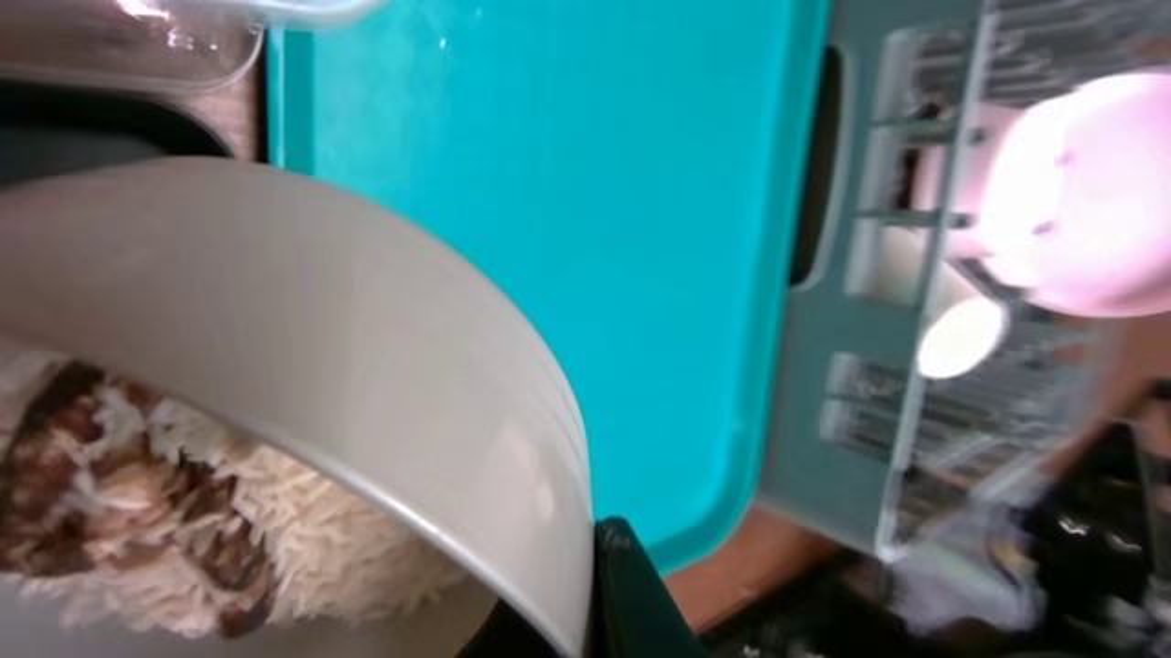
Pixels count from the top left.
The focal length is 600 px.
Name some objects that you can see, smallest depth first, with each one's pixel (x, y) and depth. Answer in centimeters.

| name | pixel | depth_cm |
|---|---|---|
| black tray | [44, 130] | 16.1 |
| clear plastic container | [128, 44] | 16.4 |
| turquoise tray | [628, 172] | 30.3 |
| gray plastic basket | [866, 452] | 36.8 |
| pink cup | [1071, 205] | 49.1 |

